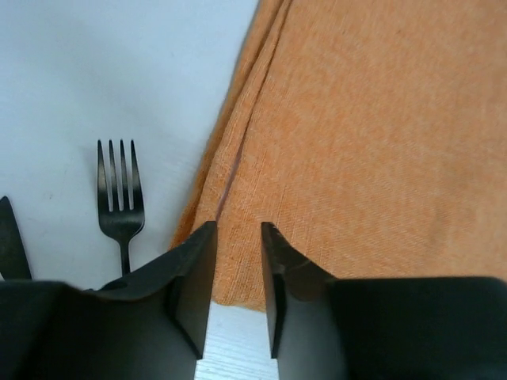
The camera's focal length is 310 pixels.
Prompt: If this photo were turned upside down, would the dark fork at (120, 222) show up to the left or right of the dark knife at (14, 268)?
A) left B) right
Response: A

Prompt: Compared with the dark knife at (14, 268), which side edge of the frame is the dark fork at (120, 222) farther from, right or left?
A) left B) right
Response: A

